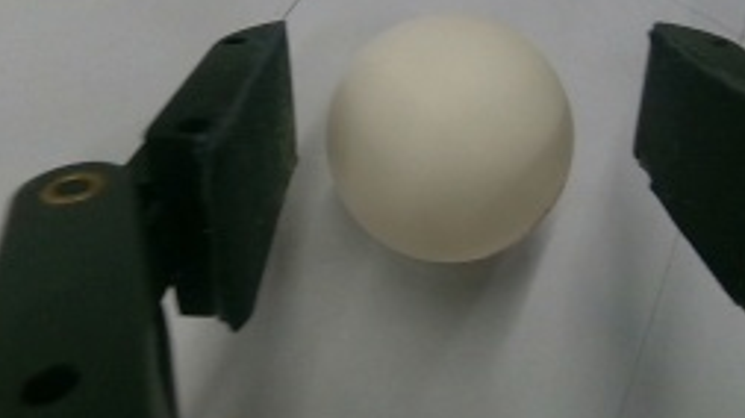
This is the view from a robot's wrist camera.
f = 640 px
The estimated width of the white ball @ (452, 136) is 37 mm.
From the viewpoint of this photo, the white ball @ (452, 136) is 88 mm away.
